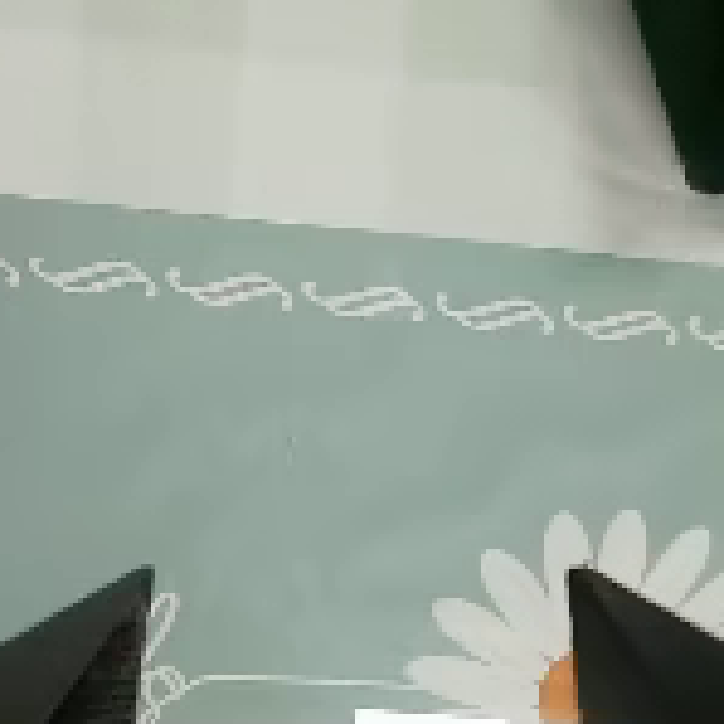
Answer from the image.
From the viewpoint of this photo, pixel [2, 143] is 0.29 m away.
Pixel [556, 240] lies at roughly 0.31 m from the camera.
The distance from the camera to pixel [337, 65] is 0.29 m.
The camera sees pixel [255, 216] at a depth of 0.30 m.
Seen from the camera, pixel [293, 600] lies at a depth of 0.33 m.
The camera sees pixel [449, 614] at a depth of 0.34 m.
